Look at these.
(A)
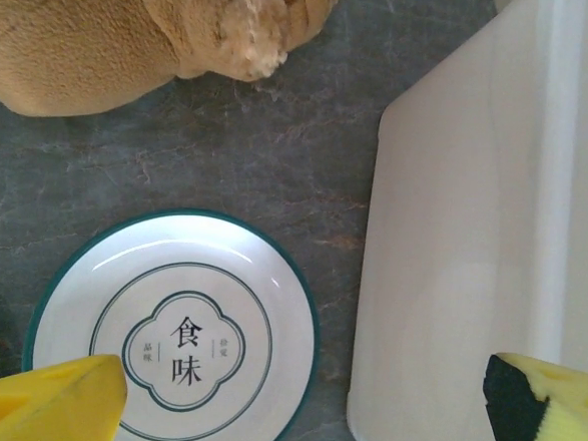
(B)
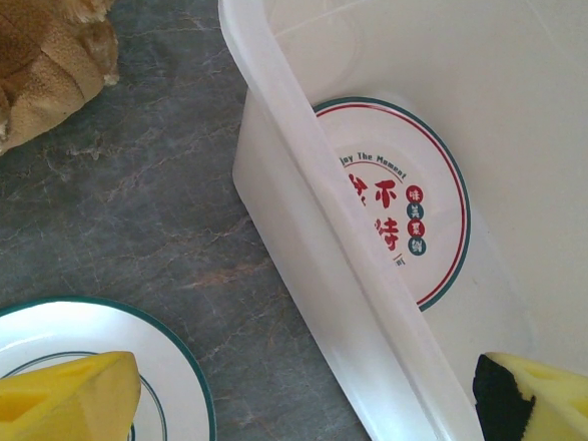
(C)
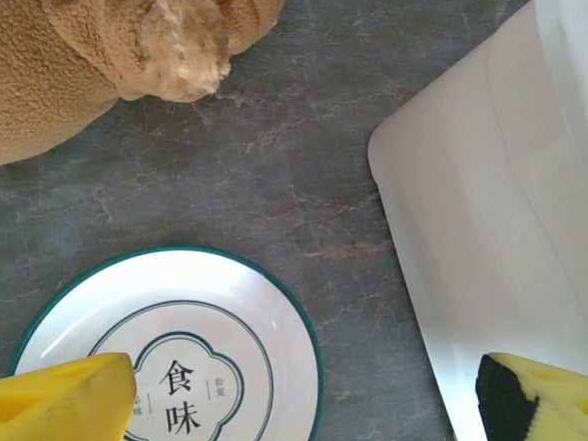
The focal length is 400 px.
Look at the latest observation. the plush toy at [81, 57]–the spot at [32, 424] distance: 155 millimetres.
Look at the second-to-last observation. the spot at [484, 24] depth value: 276 millimetres.
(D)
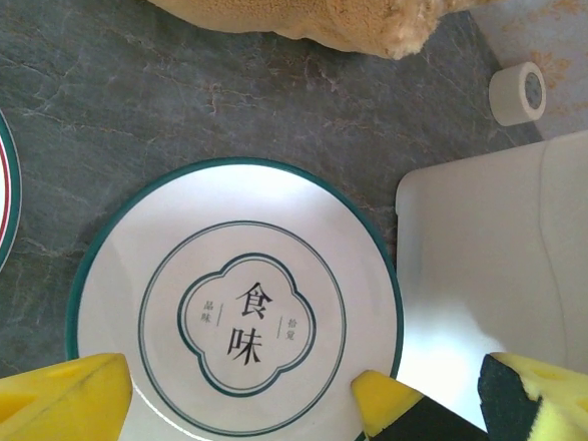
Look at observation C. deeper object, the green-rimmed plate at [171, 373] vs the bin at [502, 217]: The green-rimmed plate.
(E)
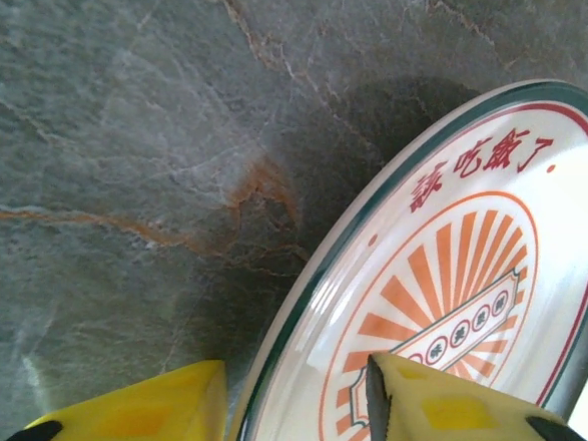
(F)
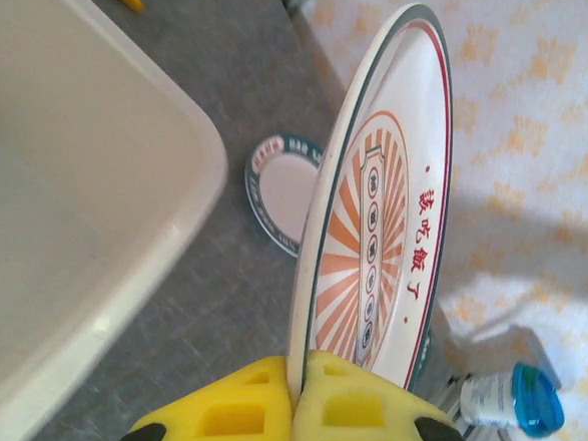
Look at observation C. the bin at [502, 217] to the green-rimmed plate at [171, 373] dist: 205 millimetres.
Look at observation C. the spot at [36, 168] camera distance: 231 millimetres.
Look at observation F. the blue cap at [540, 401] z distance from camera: 502 millimetres.
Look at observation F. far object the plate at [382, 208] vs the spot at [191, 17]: The spot at [191, 17].
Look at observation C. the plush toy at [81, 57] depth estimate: 169 millimetres.
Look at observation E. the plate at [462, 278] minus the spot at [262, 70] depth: 52 millimetres.
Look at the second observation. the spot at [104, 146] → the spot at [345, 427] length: 272 millimetres.
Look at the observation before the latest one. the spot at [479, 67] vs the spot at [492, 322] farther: The spot at [492, 322].
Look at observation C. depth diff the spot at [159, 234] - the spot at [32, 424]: 185 millimetres.
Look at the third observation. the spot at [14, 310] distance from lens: 222 millimetres.
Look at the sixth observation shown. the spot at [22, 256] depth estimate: 309 millimetres.
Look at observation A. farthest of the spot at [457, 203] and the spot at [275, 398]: The spot at [275, 398].
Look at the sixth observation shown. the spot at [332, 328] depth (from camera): 135 millimetres.
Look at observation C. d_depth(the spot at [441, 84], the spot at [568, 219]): 54 millimetres.
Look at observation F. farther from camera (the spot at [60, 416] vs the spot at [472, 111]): The spot at [472, 111].
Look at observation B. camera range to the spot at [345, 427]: 290 millimetres.
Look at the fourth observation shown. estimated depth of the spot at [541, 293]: 247 millimetres.
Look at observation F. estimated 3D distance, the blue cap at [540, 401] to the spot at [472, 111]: 403 millimetres.
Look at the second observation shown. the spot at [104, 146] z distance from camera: 285 millimetres.
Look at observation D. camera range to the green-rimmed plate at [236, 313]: 220 millimetres.
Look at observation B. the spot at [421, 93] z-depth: 342 millimetres.
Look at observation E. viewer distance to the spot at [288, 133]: 82 millimetres.
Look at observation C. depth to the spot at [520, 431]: 74 millimetres.
